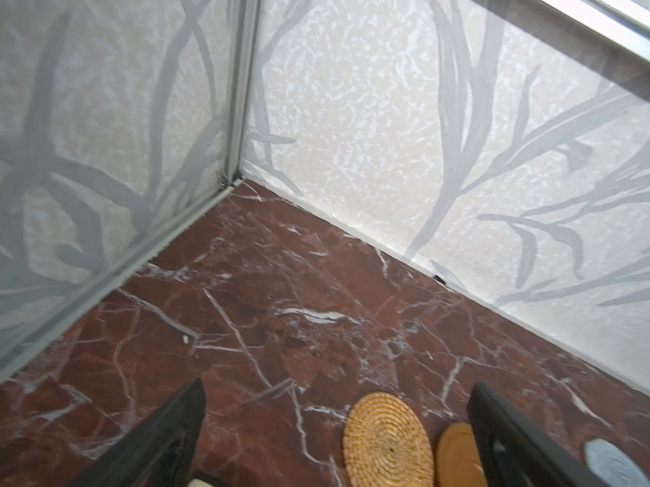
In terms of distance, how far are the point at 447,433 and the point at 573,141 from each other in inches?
15.88

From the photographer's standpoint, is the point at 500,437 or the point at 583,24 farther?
the point at 583,24

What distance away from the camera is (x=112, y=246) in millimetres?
379

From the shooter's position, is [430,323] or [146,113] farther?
[430,323]

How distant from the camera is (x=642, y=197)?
379mm

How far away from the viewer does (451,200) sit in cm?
46.8

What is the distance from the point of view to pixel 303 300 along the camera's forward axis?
0.389 metres

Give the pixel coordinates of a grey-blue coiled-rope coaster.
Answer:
(612, 463)

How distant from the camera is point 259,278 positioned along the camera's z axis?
0.389m

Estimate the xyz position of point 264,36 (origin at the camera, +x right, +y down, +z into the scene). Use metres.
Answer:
(-0.092, -0.296, 0.423)

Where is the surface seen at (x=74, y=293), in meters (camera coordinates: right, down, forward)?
(-0.307, 0.058, 0.349)

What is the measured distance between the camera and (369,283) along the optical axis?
454 mm

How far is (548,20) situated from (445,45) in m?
0.114

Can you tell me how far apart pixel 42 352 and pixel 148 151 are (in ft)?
0.763

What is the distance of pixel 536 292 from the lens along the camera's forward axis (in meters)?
0.512

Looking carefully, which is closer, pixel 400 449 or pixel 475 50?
pixel 400 449

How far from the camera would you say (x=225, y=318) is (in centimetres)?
33.6

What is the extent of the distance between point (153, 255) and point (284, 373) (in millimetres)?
217
